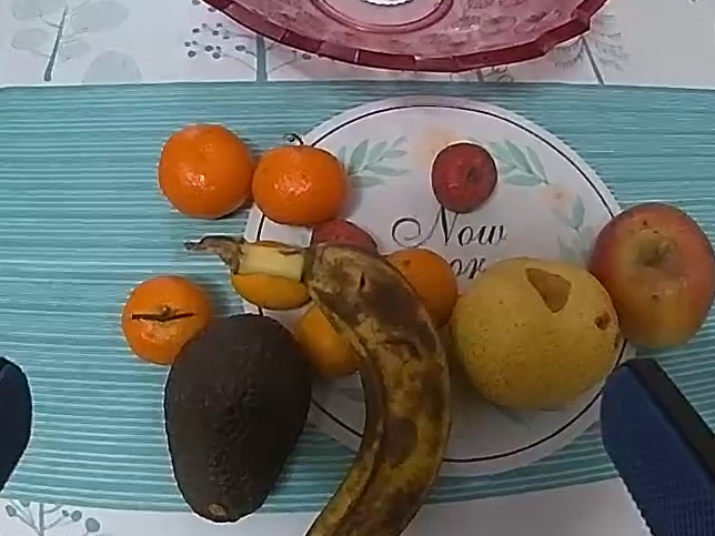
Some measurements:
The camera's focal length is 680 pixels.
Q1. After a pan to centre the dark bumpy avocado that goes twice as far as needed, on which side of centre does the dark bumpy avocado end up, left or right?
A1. Right

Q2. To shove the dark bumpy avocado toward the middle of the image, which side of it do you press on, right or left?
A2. Left

